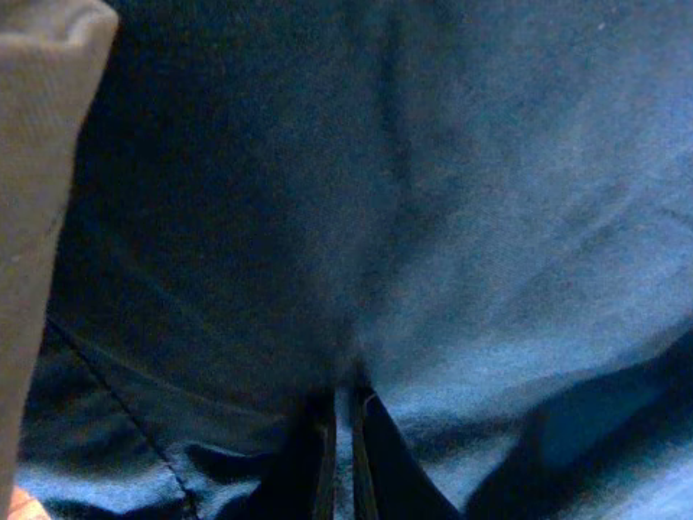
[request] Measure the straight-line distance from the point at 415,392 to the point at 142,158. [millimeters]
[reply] 69 millimeters
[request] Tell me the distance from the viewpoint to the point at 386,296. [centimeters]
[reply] 8.9 centimeters
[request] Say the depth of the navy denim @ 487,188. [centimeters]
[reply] 8.5 centimeters
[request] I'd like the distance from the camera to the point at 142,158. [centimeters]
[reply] 7.4 centimeters
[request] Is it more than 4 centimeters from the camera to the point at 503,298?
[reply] Yes
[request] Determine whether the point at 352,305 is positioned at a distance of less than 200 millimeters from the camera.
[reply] Yes
